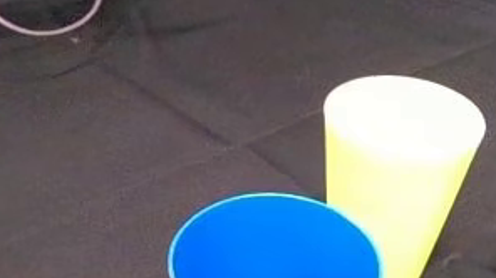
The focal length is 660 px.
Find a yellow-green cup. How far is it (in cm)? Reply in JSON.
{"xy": [404, 134], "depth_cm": 26.0}
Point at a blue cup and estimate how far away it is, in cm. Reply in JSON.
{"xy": [275, 275], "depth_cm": 23.6}
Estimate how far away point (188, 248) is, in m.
0.21
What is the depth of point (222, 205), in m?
0.21
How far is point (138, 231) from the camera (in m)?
0.33
